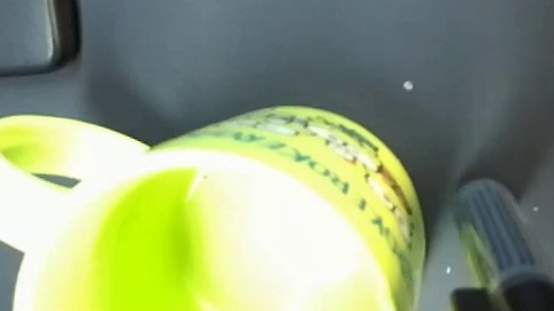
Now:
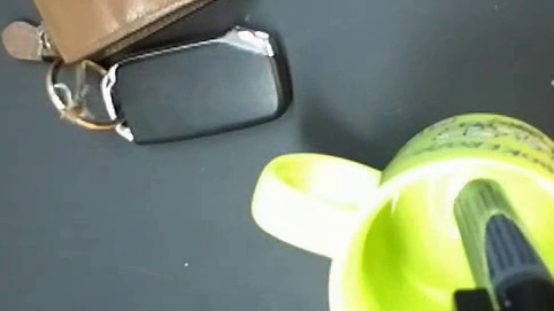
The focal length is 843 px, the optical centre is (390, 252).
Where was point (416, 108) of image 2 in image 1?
[235, 90]
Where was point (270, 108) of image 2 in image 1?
[42, 56]
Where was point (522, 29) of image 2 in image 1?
[376, 12]
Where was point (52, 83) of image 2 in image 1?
out of view
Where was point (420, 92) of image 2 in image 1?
[240, 69]
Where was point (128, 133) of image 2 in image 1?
out of view
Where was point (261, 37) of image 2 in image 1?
out of view
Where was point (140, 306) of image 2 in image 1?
out of view
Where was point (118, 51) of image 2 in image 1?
out of view
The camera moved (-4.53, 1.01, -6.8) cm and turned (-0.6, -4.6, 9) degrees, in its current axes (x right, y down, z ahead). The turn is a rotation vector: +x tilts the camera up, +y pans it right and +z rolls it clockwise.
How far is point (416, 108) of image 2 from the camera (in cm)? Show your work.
In image 1: (235, 90)
Lens distortion: small
With the camera's turn undone = (235, 90) rotated by (0.6, 4.6, -9) degrees = (280, 104)
Disparity in x = 280 - 416 = -136 px
Pixels from centre = 280 - 390 = -110 px
Depth = (focal length · move right - pixels from centre · move ahead) / disparity = (843 · (-4.53) - (-110) · (-6.8)) / (-136) = (-3818.79 - 748) / (-136) = -4566.79 / (-136) = 33.6 cm
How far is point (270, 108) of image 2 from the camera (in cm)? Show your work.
In image 1: (42, 56)
Lens distortion: small
With the camera's turn undone = (42, 56) rotated by (0.6, 4.6, -9) degrees = (92, 103)
Disparity in x = 92 - 270 = -178 px
Pixels from centre = 92 - 390 = -298 px
Depth = (focal length · move right - pixels from centre · move ahead) / disparity = (843 · (-4.53) - (-298) · (-6.8)) / (-178) = (-3818.79 - 2026.4) / (-178) = -5845.19 / (-178) = 32.8 cm
